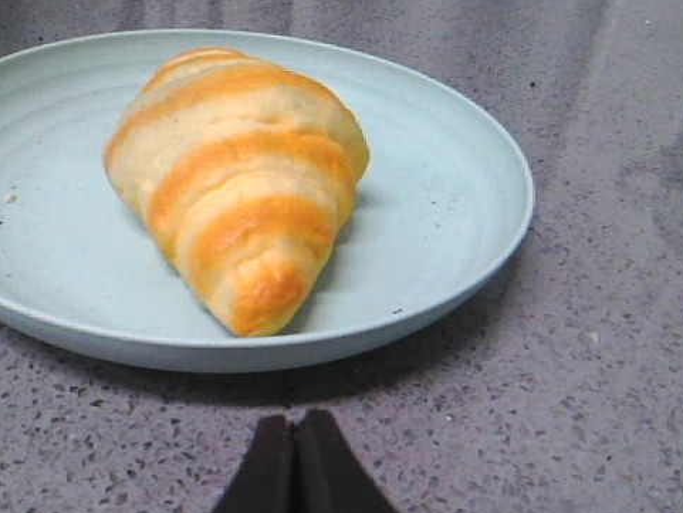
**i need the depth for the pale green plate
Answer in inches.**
9.1

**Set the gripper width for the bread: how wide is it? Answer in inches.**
3.1

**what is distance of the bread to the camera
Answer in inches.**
7.5

